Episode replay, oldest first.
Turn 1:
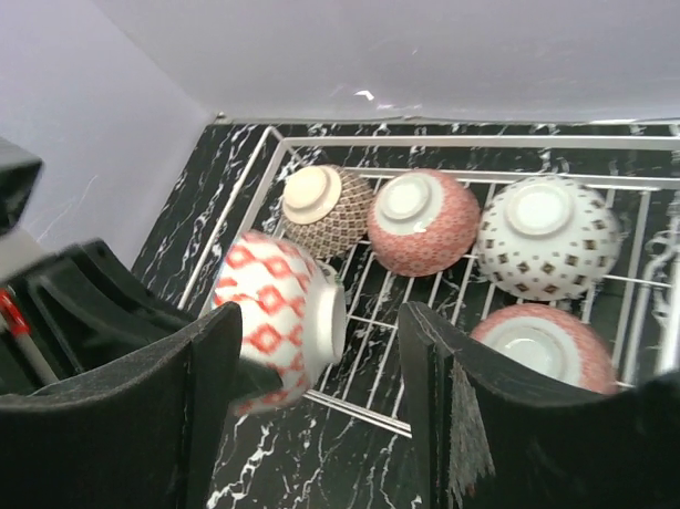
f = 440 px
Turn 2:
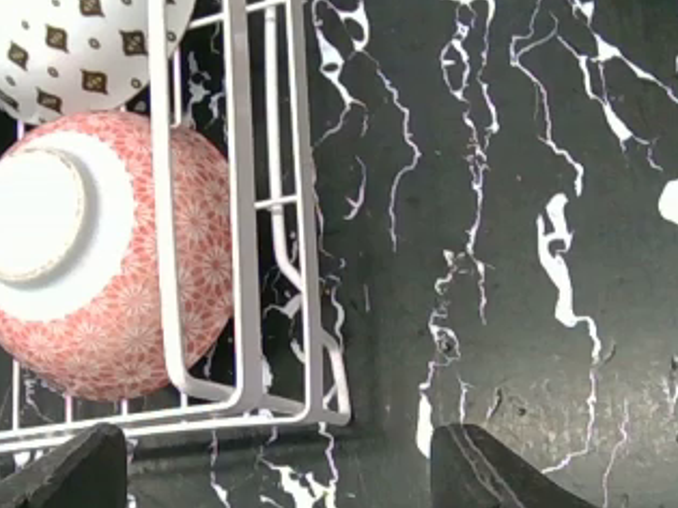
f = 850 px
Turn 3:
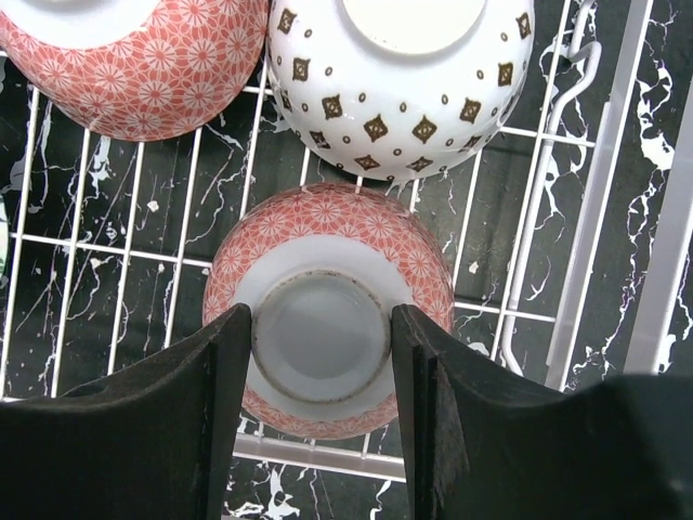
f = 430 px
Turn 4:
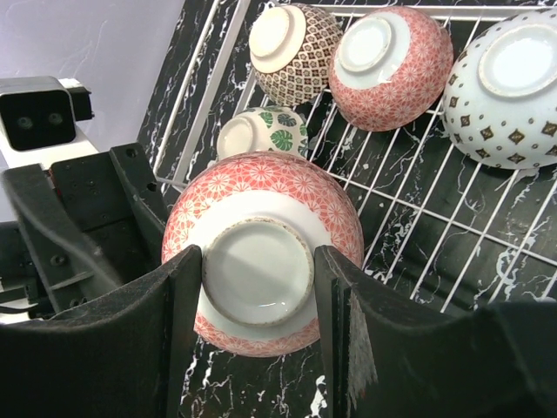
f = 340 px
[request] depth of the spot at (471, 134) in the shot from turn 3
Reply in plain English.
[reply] The spot at (471, 134) in the shot from turn 3 has a depth from the camera of 6.7 inches.
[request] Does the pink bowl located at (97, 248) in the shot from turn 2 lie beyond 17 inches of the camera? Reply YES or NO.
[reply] NO.
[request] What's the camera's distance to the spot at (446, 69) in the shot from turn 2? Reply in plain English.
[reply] Looking through the camera, the spot at (446, 69) in the shot from turn 2 is about 14.4 inches away.
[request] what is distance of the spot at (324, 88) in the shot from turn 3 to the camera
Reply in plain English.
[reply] From the lens, the spot at (324, 88) in the shot from turn 3 is about 6.1 inches away.
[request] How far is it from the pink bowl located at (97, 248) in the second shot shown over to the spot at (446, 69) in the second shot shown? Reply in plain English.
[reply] As the crow flies, the pink bowl located at (97, 248) in the second shot shown to the spot at (446, 69) in the second shot shown is 6.6 inches.
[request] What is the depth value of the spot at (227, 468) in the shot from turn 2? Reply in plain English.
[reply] The depth of the spot at (227, 468) in the shot from turn 2 is 13.9 inches.
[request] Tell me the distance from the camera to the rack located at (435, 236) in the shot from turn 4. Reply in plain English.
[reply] The range from the camera to the rack located at (435, 236) in the shot from turn 4 is 13.1 inches.
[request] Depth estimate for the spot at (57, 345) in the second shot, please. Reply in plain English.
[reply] The depth of the spot at (57, 345) in the second shot is 11.7 inches.
